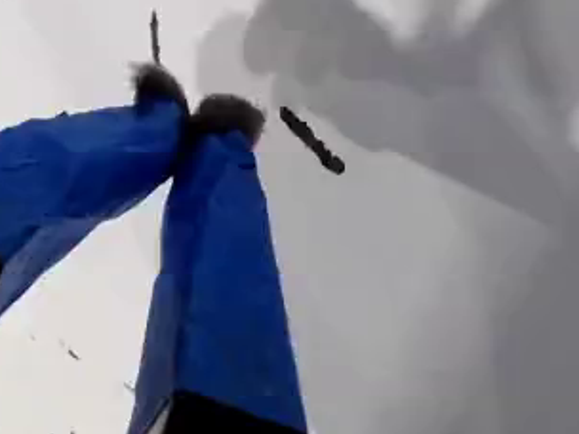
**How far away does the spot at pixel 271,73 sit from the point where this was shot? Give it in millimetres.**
It's about 206 mm away.

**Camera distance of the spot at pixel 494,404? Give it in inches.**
Roughly 7.4 in from the viewpoint.

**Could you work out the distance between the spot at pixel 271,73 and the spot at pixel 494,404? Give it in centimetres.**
About 8.3 cm.

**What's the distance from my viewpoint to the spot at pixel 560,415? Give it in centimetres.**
18.1 cm.

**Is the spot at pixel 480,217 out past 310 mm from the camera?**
No.

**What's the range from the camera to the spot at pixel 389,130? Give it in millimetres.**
190 mm or so.

